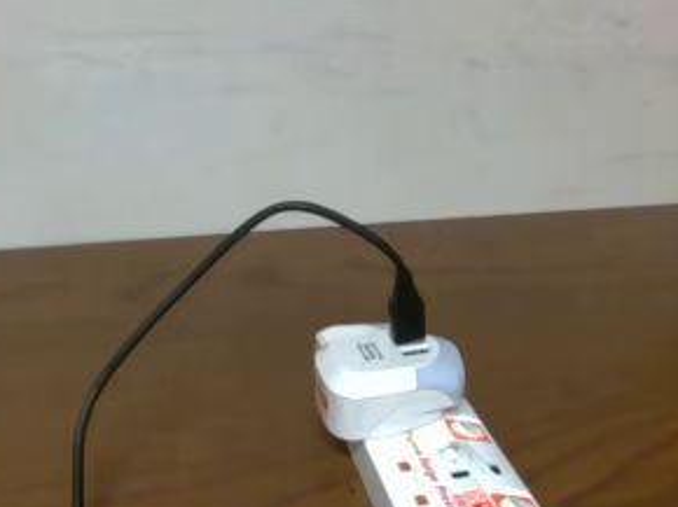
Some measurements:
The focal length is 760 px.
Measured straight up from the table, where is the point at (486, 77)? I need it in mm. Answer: 119mm
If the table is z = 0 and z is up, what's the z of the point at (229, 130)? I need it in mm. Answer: 84mm
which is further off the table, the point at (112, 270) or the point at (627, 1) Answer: the point at (627, 1)
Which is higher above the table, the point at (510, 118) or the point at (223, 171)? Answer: the point at (510, 118)
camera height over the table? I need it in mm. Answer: 245mm
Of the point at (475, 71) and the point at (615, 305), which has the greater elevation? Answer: the point at (475, 71)
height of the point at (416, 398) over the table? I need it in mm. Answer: 45mm
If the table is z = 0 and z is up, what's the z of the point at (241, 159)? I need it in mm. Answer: 61mm
